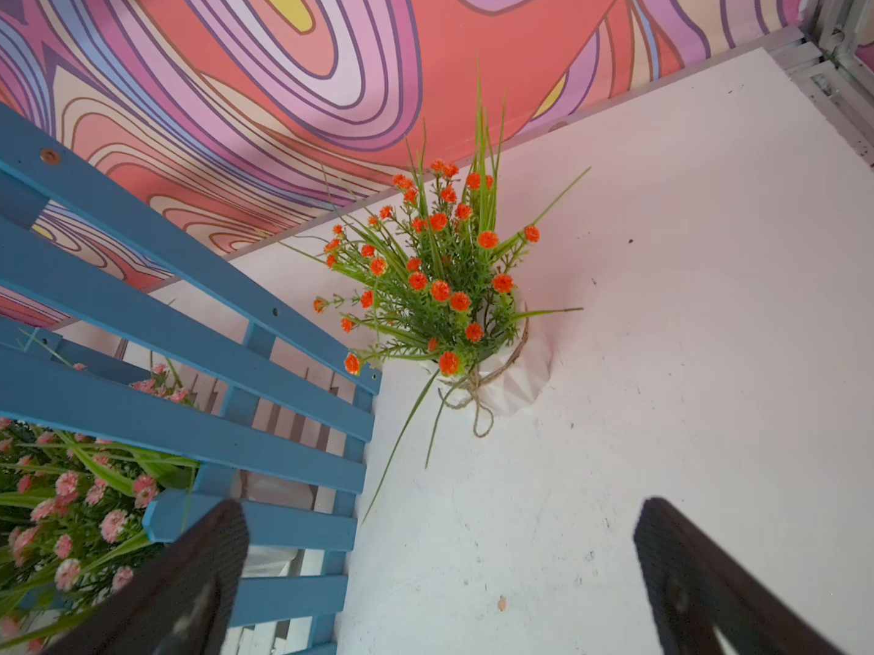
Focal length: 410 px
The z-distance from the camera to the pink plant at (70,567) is 215 mm.
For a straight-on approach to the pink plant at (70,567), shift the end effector 197 mm left and 130 mm down.
